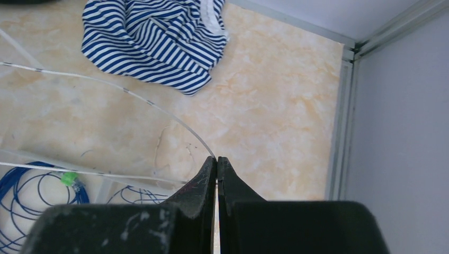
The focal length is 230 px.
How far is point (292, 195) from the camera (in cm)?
41.4
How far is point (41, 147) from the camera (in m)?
0.34
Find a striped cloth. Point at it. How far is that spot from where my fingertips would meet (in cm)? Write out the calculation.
Where the fingertips would meet: pixel (218, 160), depth ≈ 14.9 cm
Striped cloth: pixel (154, 41), depth ≈ 35.6 cm
Forward = object depth − fingertip depth = 35.6 − 14.9 = 20.7 cm
Right of the fingertips ≈ -10.5 cm
Down from the fingertips ≈ -15.7 cm
Distance = √(forward² + right² + down²) = √(20.7² + (-10.5)² + (-15.7)²) = 28.0 cm
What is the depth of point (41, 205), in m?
0.33
